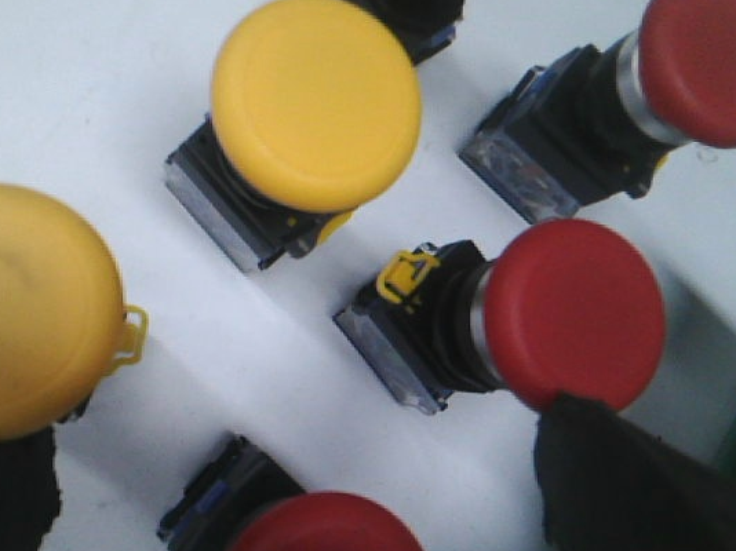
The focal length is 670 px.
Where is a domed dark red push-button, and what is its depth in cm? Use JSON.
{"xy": [689, 33], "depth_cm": 14.1}
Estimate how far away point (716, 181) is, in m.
0.235
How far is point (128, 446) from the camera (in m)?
0.173
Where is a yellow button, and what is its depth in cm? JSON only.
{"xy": [316, 106], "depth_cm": 11.6}
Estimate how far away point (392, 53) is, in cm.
12.1
